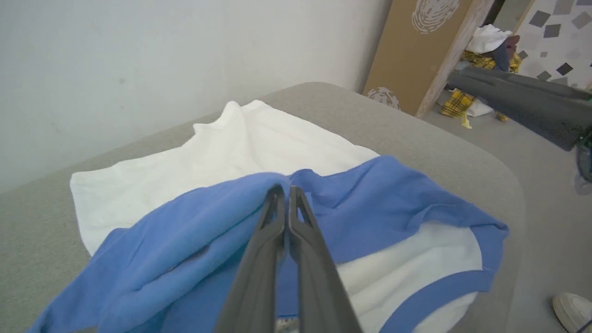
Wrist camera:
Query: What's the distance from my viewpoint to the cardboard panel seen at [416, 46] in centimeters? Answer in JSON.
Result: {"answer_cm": 85.6}
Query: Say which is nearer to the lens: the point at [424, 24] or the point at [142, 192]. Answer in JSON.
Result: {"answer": "point at [142, 192]"}
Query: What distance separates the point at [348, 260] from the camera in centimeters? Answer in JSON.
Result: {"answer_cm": 20.2}
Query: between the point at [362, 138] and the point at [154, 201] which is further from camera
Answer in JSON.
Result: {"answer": "point at [362, 138]"}
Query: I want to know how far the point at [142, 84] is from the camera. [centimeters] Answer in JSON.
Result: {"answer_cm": 42.1}
